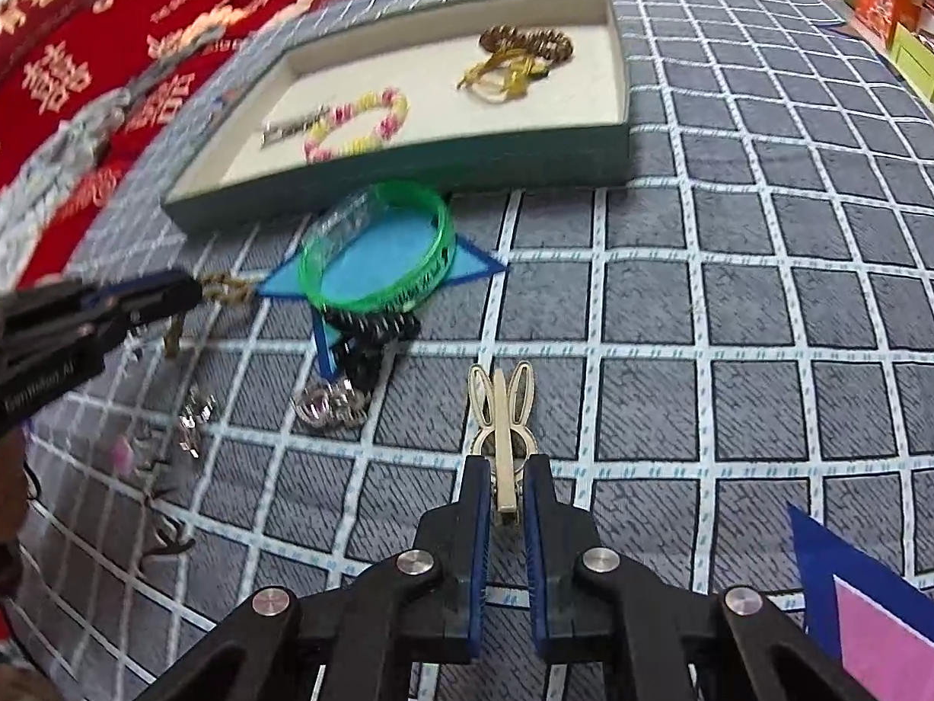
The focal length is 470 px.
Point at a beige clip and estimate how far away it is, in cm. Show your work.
Location: (499, 409)
Edges: (472, 444), (535, 441)
Apparent size = √((535 − 472)² + (444 − 441)²) = 63 px
True size ≈ 2.0 cm
Depth = focal length × true size / apparent size = 470 × 2.0 / 63 = 14.9 cm
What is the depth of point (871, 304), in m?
0.146
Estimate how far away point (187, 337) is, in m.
0.215
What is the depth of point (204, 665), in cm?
4.6
